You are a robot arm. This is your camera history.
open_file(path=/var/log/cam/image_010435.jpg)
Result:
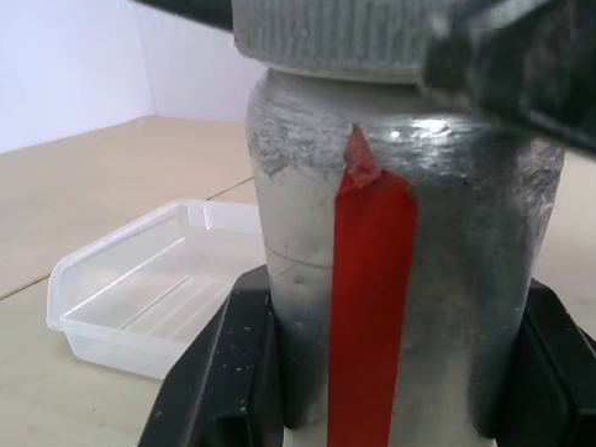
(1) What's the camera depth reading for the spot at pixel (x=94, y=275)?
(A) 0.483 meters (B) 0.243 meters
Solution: B
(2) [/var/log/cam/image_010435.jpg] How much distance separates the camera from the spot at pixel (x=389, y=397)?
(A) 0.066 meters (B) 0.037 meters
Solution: A
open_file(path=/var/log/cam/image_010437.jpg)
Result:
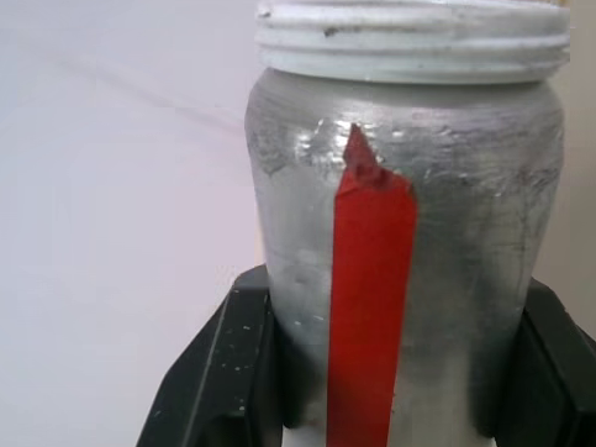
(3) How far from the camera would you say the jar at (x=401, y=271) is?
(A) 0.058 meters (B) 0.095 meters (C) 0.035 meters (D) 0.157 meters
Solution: A
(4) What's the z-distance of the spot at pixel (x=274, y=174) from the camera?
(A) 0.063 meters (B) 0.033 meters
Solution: A
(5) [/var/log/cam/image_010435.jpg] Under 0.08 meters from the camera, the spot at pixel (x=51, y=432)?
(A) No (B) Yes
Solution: A
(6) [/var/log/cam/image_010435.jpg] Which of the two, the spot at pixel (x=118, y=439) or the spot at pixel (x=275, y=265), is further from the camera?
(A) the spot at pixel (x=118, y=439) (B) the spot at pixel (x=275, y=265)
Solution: A
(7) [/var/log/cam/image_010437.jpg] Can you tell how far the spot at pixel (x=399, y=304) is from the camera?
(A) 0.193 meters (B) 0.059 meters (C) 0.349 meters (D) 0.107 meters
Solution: B
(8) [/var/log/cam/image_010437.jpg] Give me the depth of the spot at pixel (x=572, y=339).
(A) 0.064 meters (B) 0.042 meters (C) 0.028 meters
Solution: A
